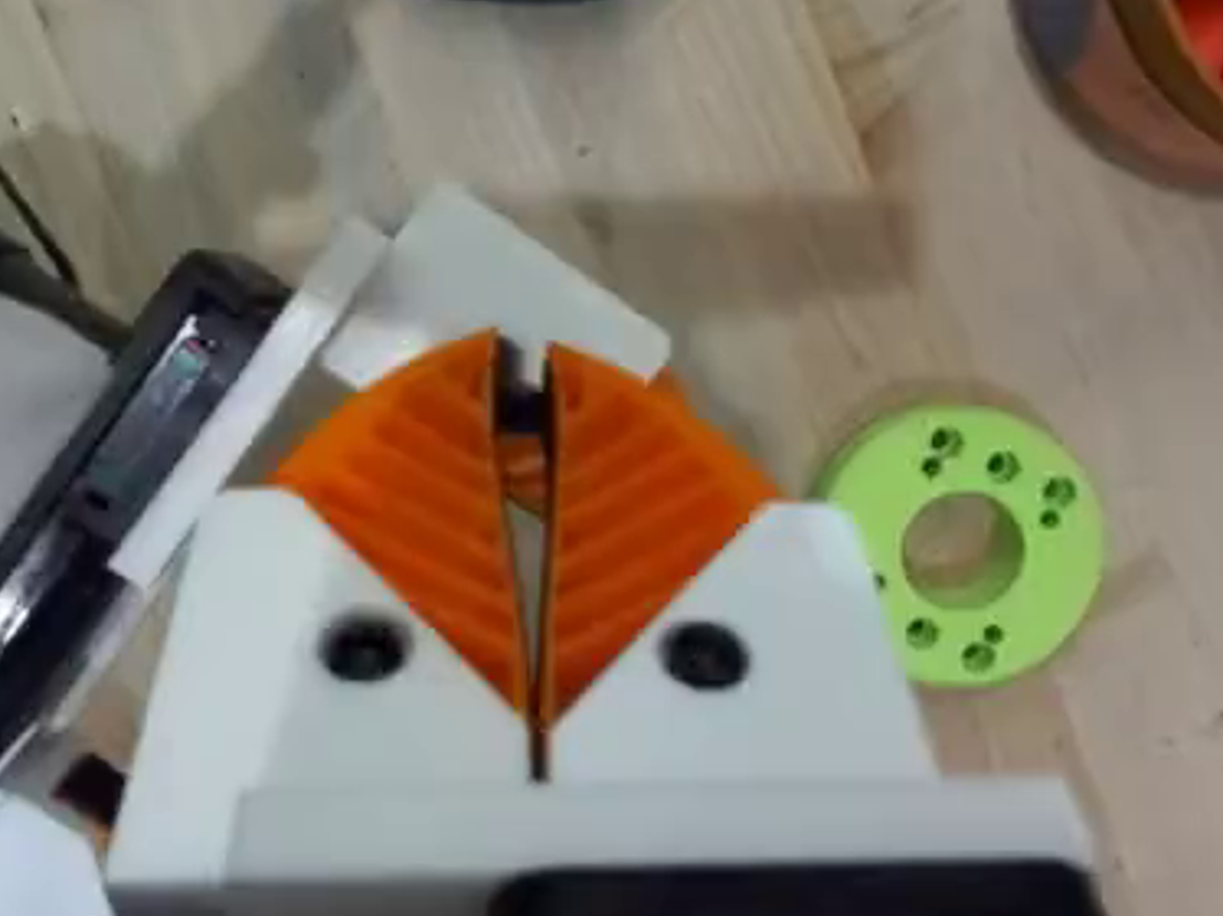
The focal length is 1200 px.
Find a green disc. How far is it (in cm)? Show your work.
Position in the image: (979, 626)
Endpoints: (916, 408), (1038, 658)
Apparent span = √((1038 - 916)² + (658 - 408)²) = 278 px
Real span ≈ 8.6 cm
Depth = focal length × real span / apparent span = 1200 × 8.6 / 278 = 37.1 cm
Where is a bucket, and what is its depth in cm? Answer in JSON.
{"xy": [1175, 125], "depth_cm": 31.0}
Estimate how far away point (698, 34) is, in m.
0.374
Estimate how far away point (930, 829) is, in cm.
9.7
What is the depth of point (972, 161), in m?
0.375
